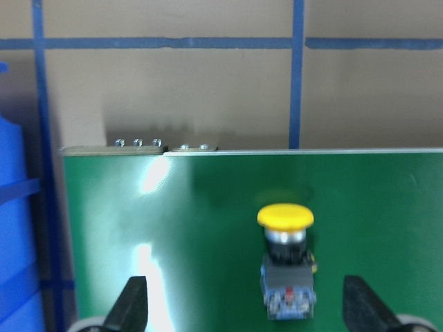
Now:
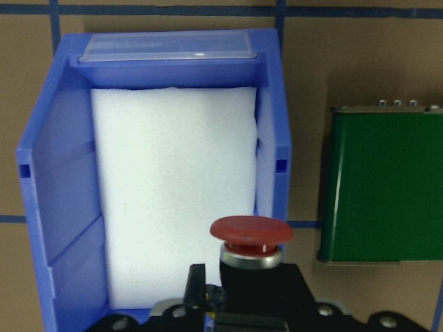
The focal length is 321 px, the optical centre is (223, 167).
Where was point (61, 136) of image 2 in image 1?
out of view
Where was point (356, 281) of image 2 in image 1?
out of view
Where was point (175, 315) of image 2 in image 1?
on the gripper
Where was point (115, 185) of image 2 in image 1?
out of view
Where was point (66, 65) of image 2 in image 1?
out of view
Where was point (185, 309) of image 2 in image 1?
on the gripper
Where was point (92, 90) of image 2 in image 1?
out of view
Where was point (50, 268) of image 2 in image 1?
out of view
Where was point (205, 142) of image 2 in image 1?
out of view
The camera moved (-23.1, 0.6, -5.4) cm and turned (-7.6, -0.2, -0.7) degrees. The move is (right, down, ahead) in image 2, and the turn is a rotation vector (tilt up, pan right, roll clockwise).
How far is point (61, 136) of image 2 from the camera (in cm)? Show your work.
Match in image 1: out of view, so can't triangulate
Depth by eye ≈ 27.9 cm
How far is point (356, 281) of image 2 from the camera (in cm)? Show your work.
Match in image 1: out of view, so can't triangulate
Depth by eye ≈ 41.7 cm
